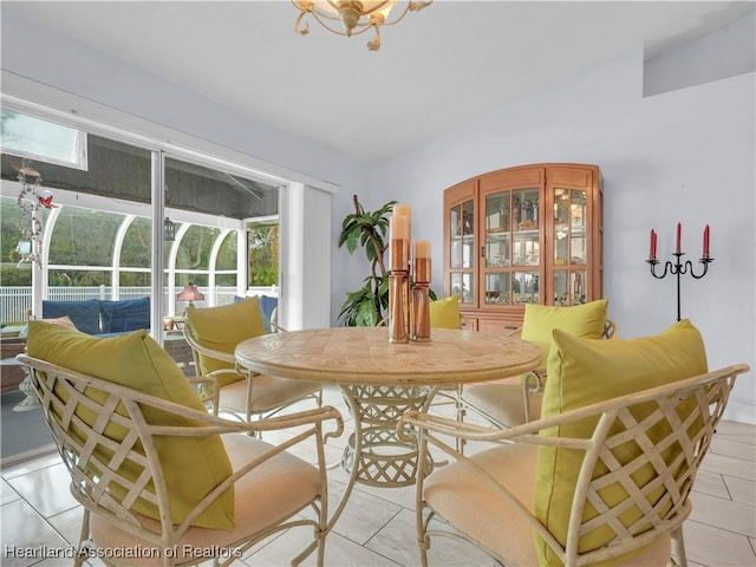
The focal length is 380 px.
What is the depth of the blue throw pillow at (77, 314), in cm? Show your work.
Endpoints: (42, 317), (100, 316)
Actual size ≈ 36.7 cm
Size in the image = √((100 - 42)² + (317 - 316)²) = 58 px
Distance from the camera = focal length · actual size / size in the image = 380 · 36.7 / 58 = 240.4 cm
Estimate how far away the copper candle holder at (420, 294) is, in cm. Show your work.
Endpoints: (421, 257), (420, 342)
Actual size ≈ 35.0 cm
Size in the image = √((421 - 420)² + (342 - 257)²) = 85 px
Distance from the camera = focal length · actual size / size in the image = 380 · 35.0 / 85 = 156.5 cm
